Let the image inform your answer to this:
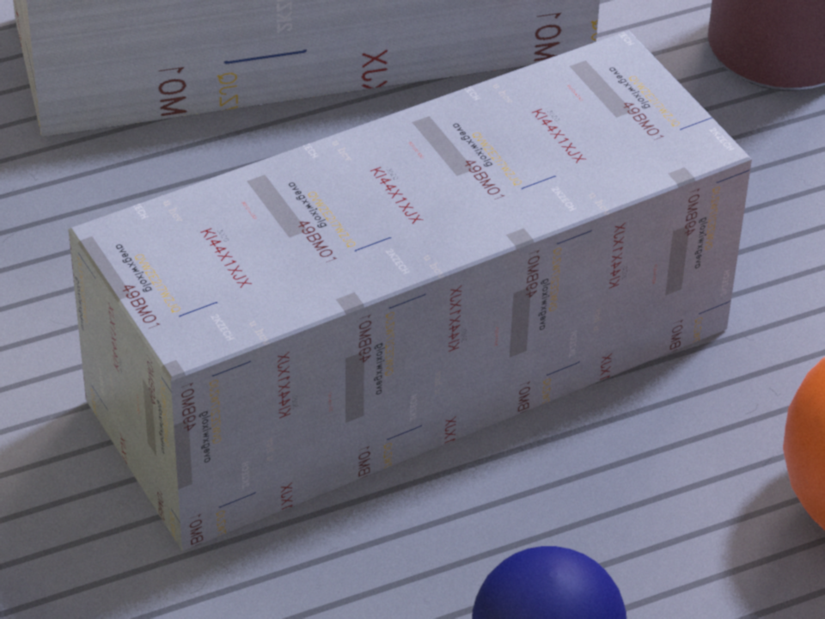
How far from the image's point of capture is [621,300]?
801 millimetres

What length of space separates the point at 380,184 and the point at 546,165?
1.96 inches

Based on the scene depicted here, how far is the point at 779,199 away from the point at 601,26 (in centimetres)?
10.5

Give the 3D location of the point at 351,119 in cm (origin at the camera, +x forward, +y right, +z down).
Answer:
(90.8, -2.1, -6.5)

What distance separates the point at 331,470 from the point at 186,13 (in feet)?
0.589

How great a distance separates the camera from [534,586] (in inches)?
28.05

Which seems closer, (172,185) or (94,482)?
(94,482)

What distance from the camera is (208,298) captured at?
29.21 inches

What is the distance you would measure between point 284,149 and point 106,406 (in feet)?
0.463

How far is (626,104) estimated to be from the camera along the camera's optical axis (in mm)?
803

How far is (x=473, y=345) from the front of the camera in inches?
30.64

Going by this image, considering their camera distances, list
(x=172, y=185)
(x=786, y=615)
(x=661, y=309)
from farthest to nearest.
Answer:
(x=172, y=185), (x=661, y=309), (x=786, y=615)

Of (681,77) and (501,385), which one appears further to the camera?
(681,77)

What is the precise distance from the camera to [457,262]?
754mm

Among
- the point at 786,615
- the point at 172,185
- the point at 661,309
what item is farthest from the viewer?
the point at 172,185

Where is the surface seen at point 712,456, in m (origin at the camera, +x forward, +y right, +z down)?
(0.803, 0.091, 0.045)

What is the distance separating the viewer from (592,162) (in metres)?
0.785

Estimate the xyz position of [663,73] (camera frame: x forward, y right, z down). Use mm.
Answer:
(814, 77, -72)

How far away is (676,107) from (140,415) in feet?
0.614

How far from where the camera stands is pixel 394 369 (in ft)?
2.515

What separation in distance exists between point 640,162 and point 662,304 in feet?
0.168

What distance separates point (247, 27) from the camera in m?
0.886

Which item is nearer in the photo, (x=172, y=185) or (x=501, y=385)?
(x=501, y=385)
